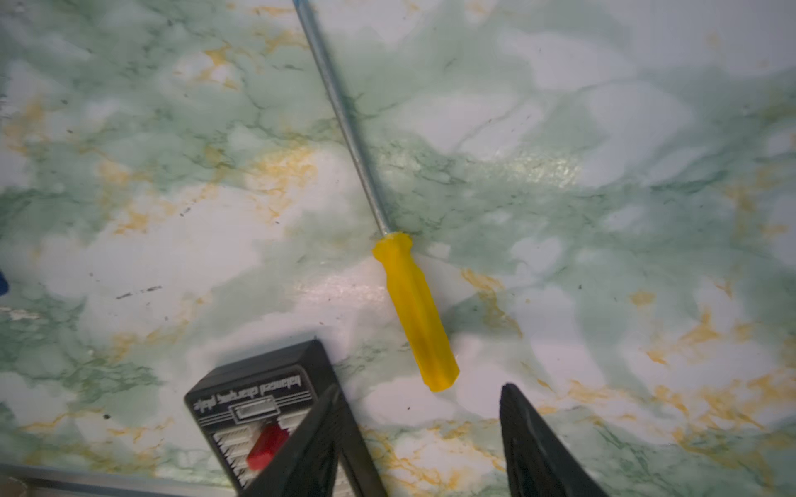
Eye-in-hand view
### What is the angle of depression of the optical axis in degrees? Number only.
74

